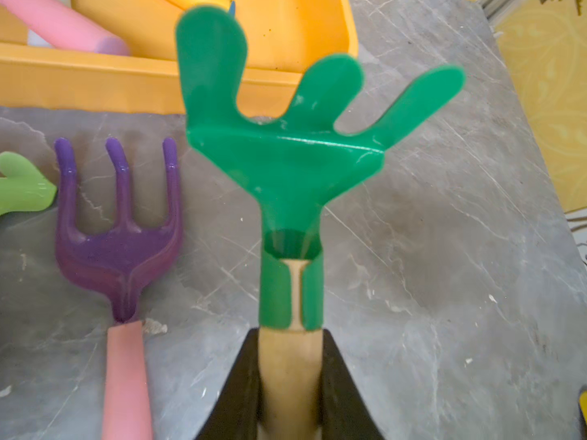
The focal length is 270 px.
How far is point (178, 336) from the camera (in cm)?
17.2
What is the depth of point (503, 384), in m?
0.25
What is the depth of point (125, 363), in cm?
14.5
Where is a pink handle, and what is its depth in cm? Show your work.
Position in the image: (64, 28)
Endpoints: (38, 34), (58, 1)
Size in pixels = sqrt((58 - 38)**2 + (34 - 1)**2) = 39 px
Real size ~ 2.3 cm
Depth = focal length * real size / size in pixels = 270 * 2.3 / 39 = 15.9 cm
